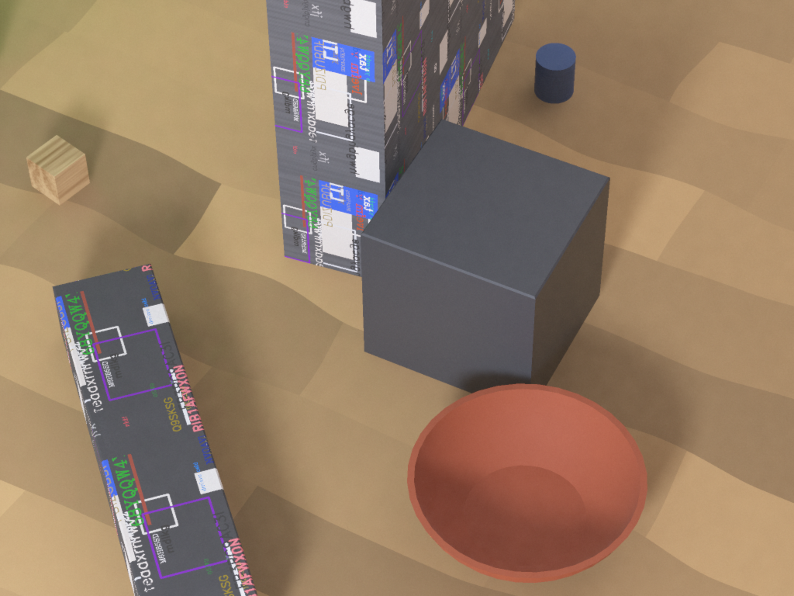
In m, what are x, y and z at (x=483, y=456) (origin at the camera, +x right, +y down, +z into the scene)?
(0.038, 0.070, 0.986)

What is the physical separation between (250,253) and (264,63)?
134 millimetres

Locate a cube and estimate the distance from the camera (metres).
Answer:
[58, 170], 1.088 metres

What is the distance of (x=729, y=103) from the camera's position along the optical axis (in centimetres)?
114.3

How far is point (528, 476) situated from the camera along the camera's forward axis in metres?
0.984

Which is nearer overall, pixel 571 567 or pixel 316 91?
pixel 571 567

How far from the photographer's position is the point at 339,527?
97.2 centimetres

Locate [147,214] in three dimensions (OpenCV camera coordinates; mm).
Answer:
(-123, -41, 1096)

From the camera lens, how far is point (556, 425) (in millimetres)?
986

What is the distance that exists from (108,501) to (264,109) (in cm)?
25.8

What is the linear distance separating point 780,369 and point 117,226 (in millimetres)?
328

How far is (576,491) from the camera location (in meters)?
0.979

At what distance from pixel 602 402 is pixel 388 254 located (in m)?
0.125

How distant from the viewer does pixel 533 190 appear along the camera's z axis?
3.250 feet

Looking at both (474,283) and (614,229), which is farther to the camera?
(614,229)

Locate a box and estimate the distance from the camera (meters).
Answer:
(482,261), 0.963 meters

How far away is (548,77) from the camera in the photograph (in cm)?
113.1

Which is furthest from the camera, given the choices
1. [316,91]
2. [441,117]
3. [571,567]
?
[441,117]

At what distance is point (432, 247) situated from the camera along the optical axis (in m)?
0.969
